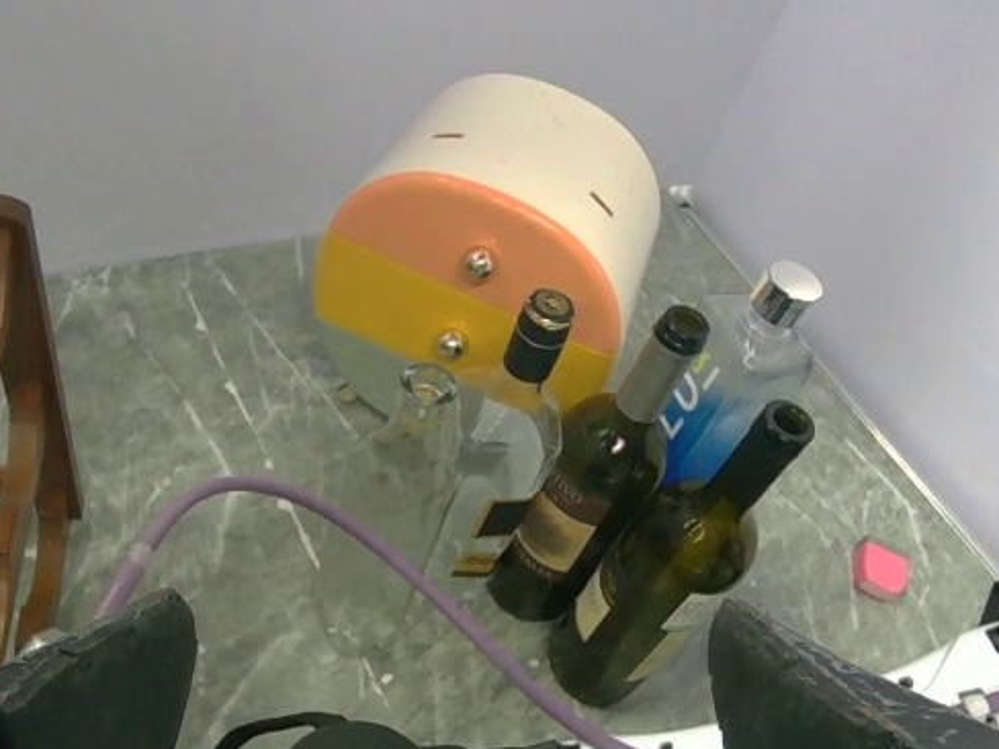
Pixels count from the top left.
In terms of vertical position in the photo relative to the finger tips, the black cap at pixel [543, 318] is further up.
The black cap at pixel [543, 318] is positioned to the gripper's right.
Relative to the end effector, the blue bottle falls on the right.
